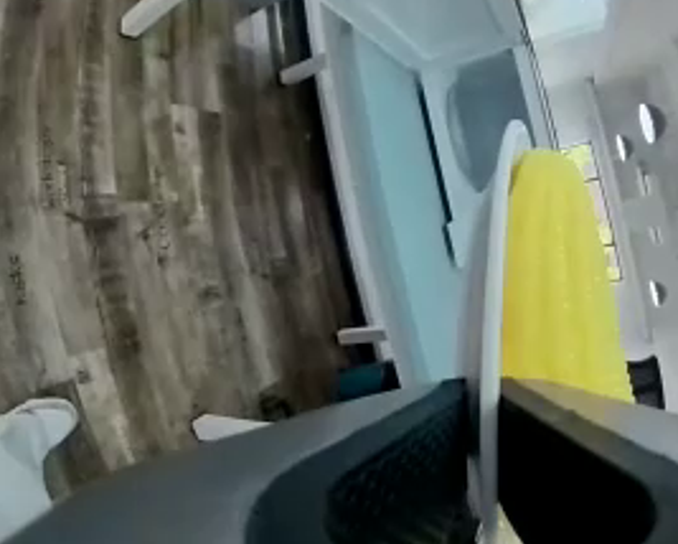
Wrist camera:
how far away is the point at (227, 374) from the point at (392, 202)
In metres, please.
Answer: 0.854 m.
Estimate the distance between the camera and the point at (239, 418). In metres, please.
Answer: 1.226 m.
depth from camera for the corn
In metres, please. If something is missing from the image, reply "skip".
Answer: 0.100 m.
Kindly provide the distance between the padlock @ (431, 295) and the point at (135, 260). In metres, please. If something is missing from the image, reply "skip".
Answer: skip
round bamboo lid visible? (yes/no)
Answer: No.
